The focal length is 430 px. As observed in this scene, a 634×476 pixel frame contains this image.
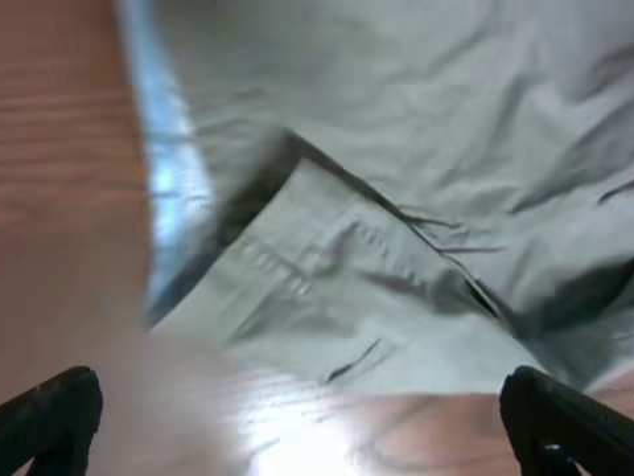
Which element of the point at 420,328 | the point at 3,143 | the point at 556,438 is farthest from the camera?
the point at 420,328

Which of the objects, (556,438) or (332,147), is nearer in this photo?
(556,438)

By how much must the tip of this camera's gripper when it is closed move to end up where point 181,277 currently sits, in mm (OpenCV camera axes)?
(-87, -8, 189)

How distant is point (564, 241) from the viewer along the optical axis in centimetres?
35.6

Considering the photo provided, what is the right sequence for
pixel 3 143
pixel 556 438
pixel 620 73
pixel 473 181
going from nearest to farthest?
1. pixel 556 438
2. pixel 3 143
3. pixel 473 181
4. pixel 620 73

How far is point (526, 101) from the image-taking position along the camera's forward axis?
0.338m

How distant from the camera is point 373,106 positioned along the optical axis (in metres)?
0.308

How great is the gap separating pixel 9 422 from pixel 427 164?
0.981 feet

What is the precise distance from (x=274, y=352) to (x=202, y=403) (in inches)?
2.37

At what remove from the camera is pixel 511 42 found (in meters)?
0.332

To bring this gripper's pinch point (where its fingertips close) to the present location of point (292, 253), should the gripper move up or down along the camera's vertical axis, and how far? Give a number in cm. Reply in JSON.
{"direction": "up", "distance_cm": 2.3}

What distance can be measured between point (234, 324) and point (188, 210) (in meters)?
0.084

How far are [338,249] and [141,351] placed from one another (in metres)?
0.150

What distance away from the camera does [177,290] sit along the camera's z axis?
284 millimetres

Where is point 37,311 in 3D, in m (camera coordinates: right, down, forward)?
(-0.177, 0.047, 0.264)

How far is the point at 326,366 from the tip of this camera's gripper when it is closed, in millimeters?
226

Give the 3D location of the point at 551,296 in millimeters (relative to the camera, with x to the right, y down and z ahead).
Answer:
(192, 48, 357)

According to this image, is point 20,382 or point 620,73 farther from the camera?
point 620,73

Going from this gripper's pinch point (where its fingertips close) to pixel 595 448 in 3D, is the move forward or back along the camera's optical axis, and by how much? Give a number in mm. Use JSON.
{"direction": "back", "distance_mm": 25}

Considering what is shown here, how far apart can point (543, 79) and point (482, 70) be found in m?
0.055

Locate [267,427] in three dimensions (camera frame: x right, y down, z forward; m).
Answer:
(-0.036, 0.136, 0.306)

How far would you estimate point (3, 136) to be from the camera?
253 mm

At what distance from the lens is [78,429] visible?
0.085m

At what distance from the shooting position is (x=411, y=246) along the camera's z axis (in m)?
0.316

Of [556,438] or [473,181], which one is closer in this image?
[556,438]

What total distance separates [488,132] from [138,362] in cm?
30.4

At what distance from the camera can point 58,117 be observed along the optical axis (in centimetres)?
26.0
